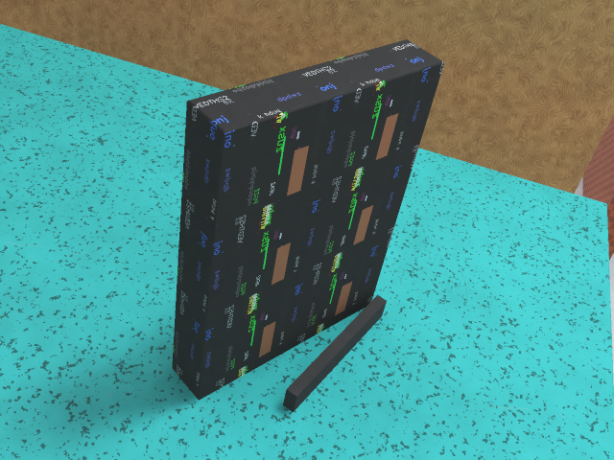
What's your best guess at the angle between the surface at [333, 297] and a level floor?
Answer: 90°
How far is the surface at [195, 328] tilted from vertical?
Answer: 0°
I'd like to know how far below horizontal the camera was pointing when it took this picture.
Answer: 40°
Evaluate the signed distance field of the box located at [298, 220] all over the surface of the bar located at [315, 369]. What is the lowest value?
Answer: 6 mm
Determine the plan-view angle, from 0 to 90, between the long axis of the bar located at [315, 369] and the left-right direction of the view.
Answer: 55°
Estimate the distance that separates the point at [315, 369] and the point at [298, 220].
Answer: 122 mm
